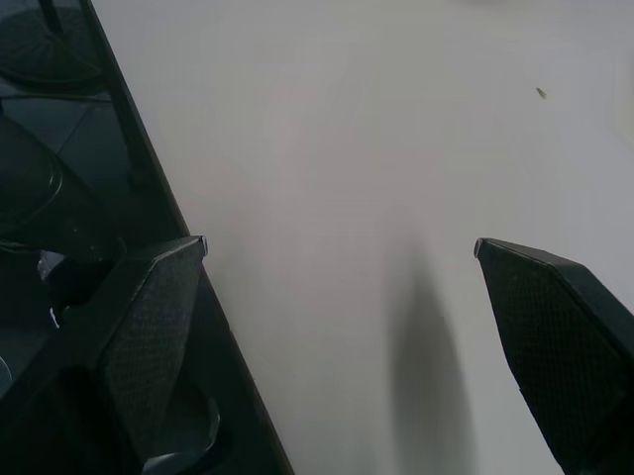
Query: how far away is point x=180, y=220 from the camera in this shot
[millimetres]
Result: 124 mm, roughly.
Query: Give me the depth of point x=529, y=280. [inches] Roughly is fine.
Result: The depth is 3 in.
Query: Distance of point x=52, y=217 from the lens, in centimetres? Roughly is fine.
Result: 41 cm or so.
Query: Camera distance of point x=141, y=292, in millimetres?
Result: Somewhere near 64 mm.
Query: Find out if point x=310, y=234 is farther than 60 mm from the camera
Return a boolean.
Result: True
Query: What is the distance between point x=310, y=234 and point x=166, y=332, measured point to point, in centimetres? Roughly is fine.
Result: Straight line: 6 cm.
